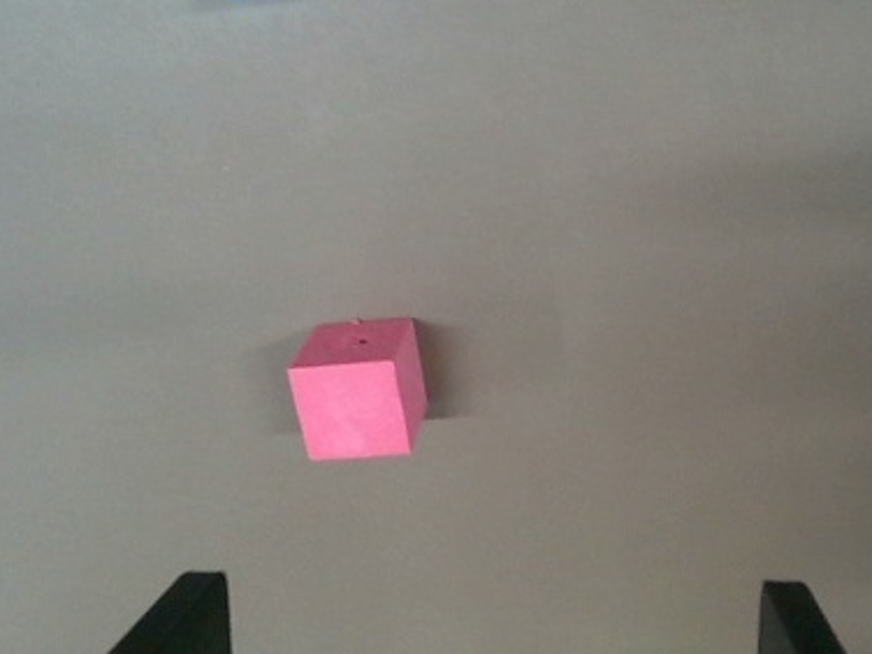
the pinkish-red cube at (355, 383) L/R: left
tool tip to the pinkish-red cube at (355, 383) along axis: 32.6 cm
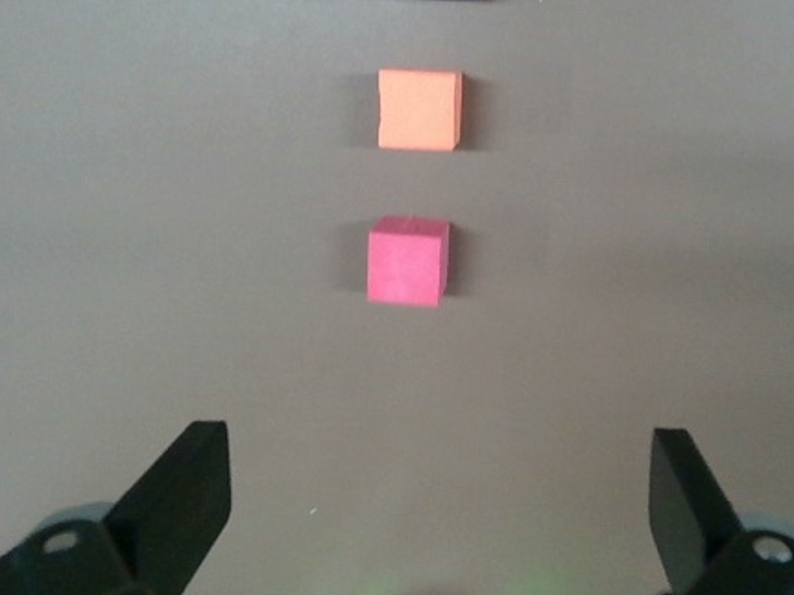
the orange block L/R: left
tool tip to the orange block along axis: 39.7 cm
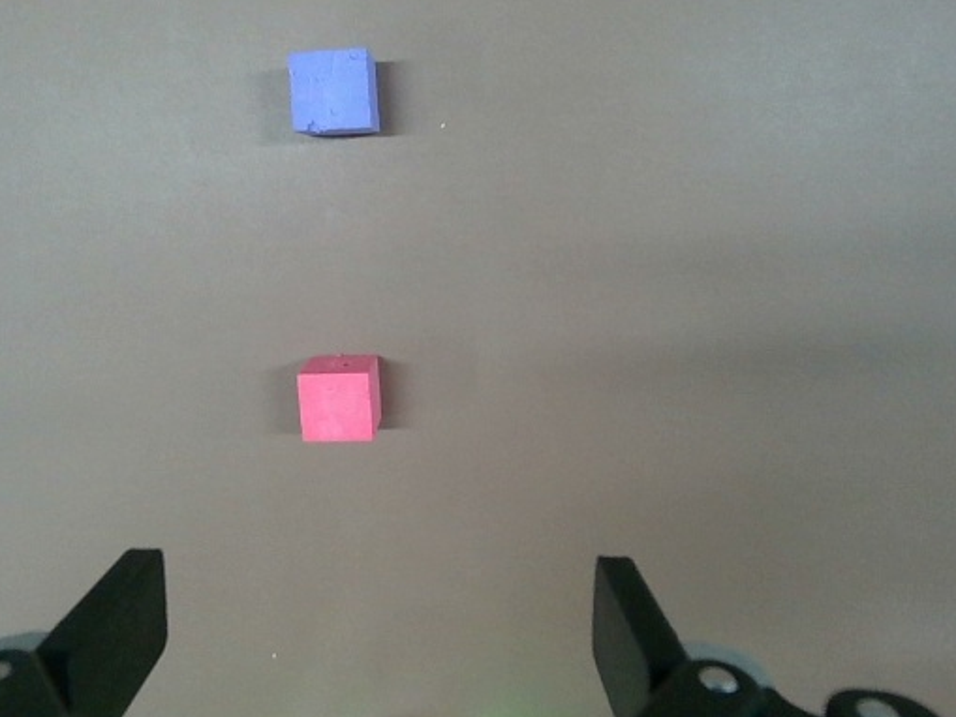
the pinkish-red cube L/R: left
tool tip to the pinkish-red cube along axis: 43.0 cm
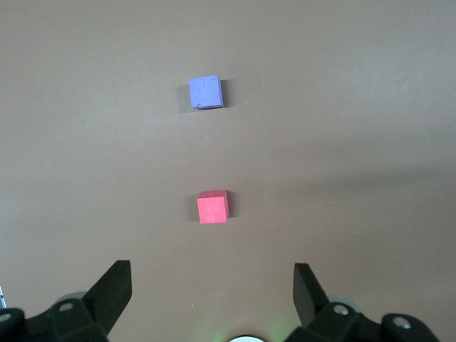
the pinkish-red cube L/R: left
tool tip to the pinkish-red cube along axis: 43.6 cm
